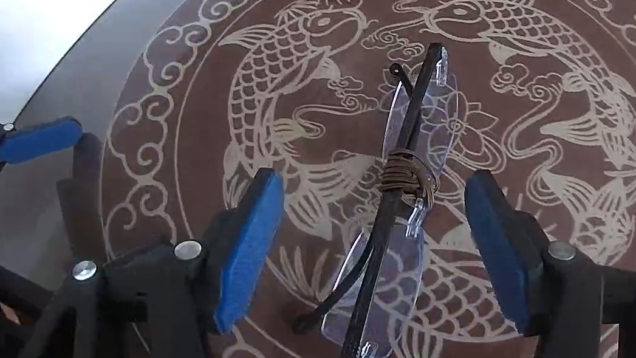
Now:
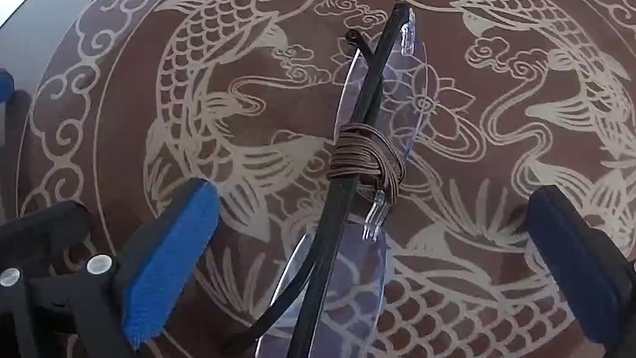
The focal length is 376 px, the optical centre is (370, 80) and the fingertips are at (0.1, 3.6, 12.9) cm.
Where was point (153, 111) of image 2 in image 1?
[228, 135]
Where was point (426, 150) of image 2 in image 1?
[457, 164]
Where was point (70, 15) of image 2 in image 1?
[135, 47]
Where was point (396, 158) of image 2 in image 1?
[432, 173]
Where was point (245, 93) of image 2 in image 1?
[307, 120]
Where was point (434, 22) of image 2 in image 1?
[464, 53]
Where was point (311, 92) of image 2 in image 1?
[362, 117]
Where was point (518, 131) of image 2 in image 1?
[533, 147]
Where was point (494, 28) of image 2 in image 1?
[516, 56]
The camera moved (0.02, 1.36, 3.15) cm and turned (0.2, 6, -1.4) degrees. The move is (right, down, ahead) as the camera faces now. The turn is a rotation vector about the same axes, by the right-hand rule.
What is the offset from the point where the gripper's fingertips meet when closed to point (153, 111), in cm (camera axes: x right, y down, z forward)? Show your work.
Same point in image 1: (228, 135)
Lens distortion: too large to triangulate
Depth ≈ 13.8 cm
Right of the camera ≈ -9.1 cm
Down from the camera ≈ 1.3 cm
Offset = (right, down, depth) - fingertips = (-9.1, 1.3, 13.8) - (0.1, 3.6, 12.9) = (-9.2, -2.3, 0.9) cm
Between the fingers? no
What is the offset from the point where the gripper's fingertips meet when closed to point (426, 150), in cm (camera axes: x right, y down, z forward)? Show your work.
Same point in image 1: (457, 164)
Lens distortion: too large to triangulate
Depth ≈ 13.6 cm
Right of the camera = (x - centre x) * depth / focal length = (426 - 370) * 13.6 / 376 = 2.0 cm
Down from the camera = (y - centre y) * depth / focal length = (150 - 80) * 13.6 / 376 = 2.5 cm
Offset = (right, down, depth) - fingertips = (2.0, 2.5, 13.6) - (0.1, 3.6, 12.9) = (1.9, -1.1, 0.7) cm
Between the fingers? maybe
